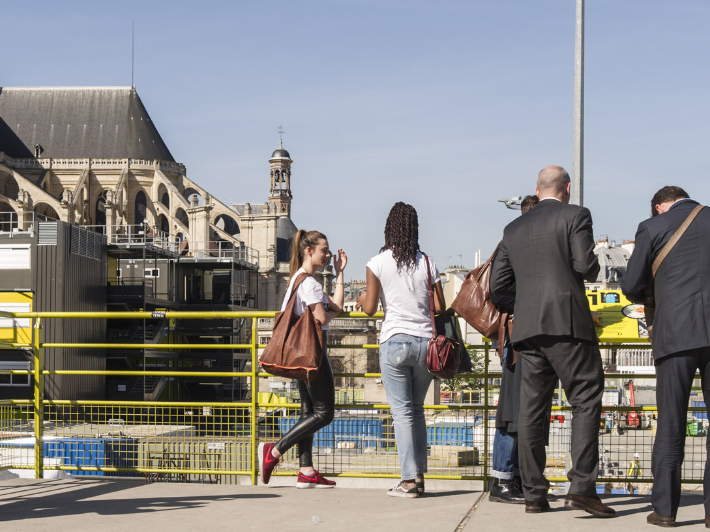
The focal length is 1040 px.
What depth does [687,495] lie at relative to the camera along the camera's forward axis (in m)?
5.74

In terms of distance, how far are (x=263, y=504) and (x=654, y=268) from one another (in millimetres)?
2253

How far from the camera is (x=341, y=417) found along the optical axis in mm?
6663

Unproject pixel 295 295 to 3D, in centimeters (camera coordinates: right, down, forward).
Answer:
(-33, 17, 573)

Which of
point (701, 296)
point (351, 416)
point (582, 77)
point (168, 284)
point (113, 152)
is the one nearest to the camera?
point (701, 296)

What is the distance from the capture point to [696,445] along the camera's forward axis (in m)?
6.87

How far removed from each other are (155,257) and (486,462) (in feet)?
166

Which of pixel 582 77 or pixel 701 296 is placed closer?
pixel 701 296

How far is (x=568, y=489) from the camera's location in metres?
5.02

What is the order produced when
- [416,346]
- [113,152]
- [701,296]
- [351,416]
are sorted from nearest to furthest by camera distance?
[701,296], [416,346], [351,416], [113,152]

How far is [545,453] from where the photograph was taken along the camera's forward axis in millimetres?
5001

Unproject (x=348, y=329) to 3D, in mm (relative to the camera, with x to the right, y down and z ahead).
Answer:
(-416, 3982, 64794)

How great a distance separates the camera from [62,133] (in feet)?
237

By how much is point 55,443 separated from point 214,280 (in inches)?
2111

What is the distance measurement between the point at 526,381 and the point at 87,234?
4340 cm

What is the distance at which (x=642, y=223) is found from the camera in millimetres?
4867

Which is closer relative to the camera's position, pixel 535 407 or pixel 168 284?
pixel 535 407

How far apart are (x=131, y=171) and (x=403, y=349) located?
6841 cm

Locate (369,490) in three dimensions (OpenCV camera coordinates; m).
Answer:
(0.08, 1.28, 5.95)

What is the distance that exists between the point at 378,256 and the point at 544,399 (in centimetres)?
126

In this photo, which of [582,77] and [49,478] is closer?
[49,478]

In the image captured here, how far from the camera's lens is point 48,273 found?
42301 millimetres

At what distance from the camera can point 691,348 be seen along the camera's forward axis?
4604 millimetres
